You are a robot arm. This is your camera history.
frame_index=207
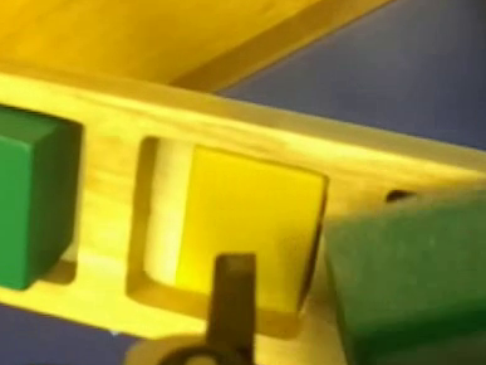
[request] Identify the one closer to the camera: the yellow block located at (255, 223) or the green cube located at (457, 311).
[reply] The green cube.
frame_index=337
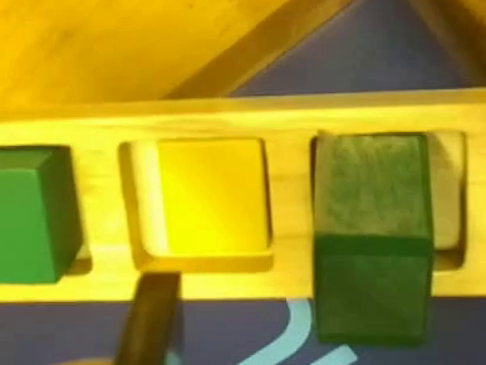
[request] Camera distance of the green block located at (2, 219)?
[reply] 22.8 centimeters.
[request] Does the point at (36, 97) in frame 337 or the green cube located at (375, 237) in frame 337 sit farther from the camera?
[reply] The point at (36, 97) in frame 337.
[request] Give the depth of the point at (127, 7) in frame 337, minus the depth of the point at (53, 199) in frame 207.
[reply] 17.4 centimeters.
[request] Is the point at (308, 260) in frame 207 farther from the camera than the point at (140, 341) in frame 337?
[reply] Yes.
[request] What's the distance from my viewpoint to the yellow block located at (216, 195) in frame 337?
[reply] 23.1 centimeters.
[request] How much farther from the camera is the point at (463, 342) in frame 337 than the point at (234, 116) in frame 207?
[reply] 8.0 centimeters.
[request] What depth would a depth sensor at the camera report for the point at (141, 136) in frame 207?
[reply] 18.6 centimeters.
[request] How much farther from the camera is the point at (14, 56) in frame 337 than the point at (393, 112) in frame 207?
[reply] 19.5 centimeters.
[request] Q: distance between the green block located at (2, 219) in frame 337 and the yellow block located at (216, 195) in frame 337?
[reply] 5.3 centimeters.
